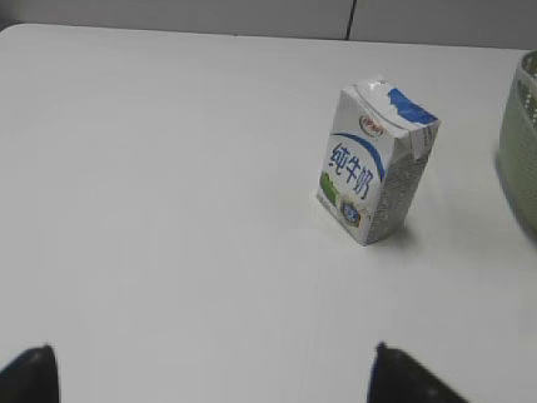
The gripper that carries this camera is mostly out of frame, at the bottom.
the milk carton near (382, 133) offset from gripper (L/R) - right: 12.0 centimeters
